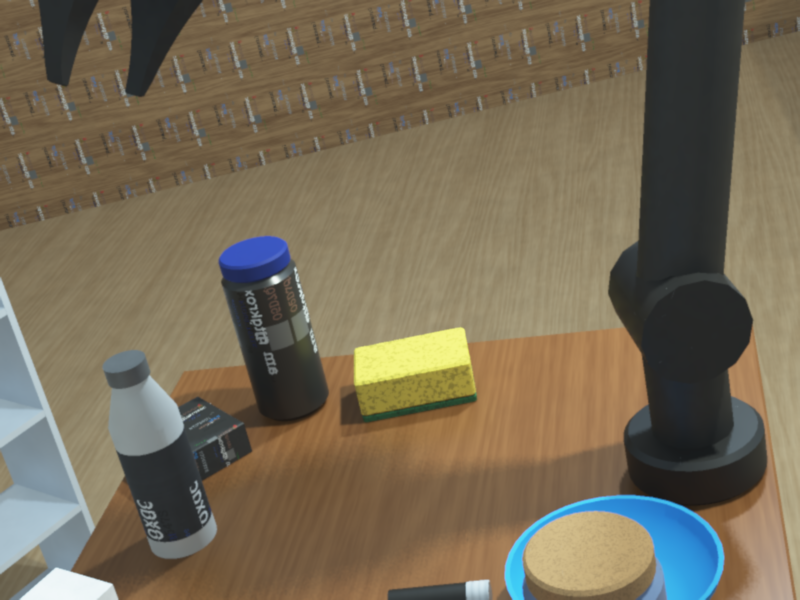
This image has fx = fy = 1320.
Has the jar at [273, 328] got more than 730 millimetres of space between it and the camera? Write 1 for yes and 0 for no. 1
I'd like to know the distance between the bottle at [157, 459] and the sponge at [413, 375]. 227 millimetres
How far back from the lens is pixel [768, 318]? 2525 millimetres
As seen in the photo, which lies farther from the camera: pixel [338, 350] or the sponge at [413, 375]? pixel [338, 350]
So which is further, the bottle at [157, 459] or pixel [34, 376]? pixel [34, 376]
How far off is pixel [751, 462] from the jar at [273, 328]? 383 millimetres
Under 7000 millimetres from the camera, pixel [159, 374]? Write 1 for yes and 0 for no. 1
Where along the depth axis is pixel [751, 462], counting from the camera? 877 millimetres
